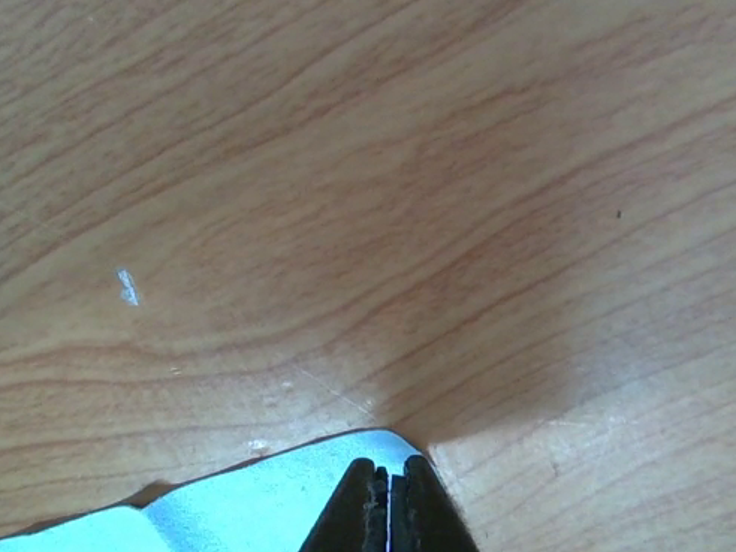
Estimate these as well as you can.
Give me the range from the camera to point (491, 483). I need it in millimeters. About 106 mm.
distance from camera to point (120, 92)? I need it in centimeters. 9.4 cm from the camera.
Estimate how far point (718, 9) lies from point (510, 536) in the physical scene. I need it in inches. Close to 3.7 in.
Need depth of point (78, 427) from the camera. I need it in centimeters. Maybe 11.3 cm.
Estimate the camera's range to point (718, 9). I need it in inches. The depth is 3.2 in.
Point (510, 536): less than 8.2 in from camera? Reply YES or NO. YES.
